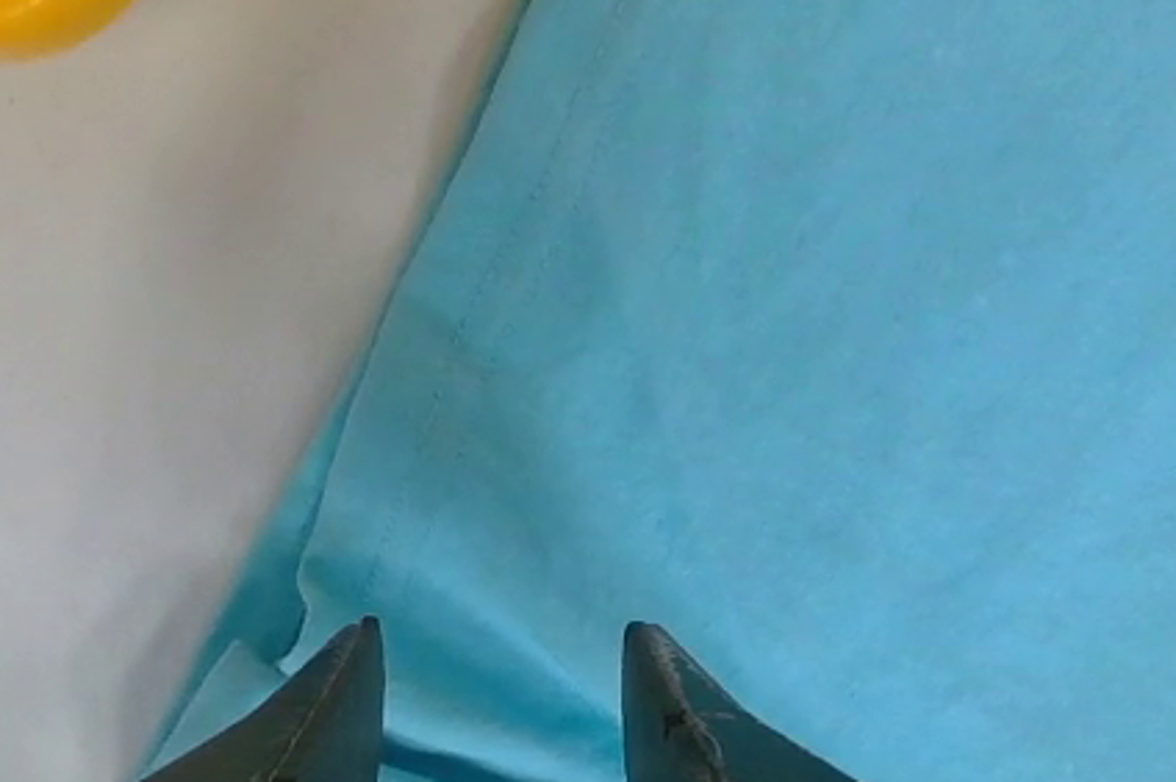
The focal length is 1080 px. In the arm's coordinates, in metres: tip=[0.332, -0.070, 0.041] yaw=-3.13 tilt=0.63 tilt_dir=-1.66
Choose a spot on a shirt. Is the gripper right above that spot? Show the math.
Shirt: at (949, 264)
Going straight down, the gripper lands at: (468, 578)
Offset right in the picture ~ 0.077 m
Offset up in the picture ~ 0.050 m
Picture right, in the arm's axes = (cos(yaw), sin(yaw)) = (cos(-3.13), sin(-3.13)) = (-1.000, -0.012)
Picture up, in the arm's axes = (-sin(yaw), cos(yaw)) = (0.012, -1.000)
Move = offset right * picture right + offset up * picture up = 0.077 * (-1.000, -0.012) + 0.050 * (0.012, -1.000) = (-0.076, -0.051) m
New position = tip + move = (0.332, -0.070) + (-0.076, -0.051) = (0.256, -0.121) m
Length of the move = sqrt((-0.076)**2 + (-0.051)**2) = 0.092 m
Lined up (within 0.02 m)? 0.092 >= 0.02, so no
